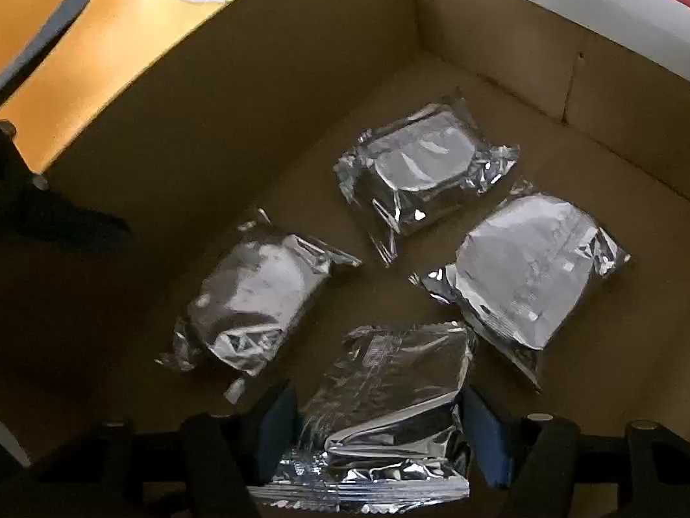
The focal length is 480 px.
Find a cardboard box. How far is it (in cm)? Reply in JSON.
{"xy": [644, 109], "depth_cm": 19.9}
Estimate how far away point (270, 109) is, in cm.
23.2
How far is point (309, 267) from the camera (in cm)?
22.0
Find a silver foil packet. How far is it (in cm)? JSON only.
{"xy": [409, 171], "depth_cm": 22.7}
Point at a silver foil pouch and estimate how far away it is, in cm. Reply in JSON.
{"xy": [261, 288], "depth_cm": 21.5}
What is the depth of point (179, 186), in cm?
21.6
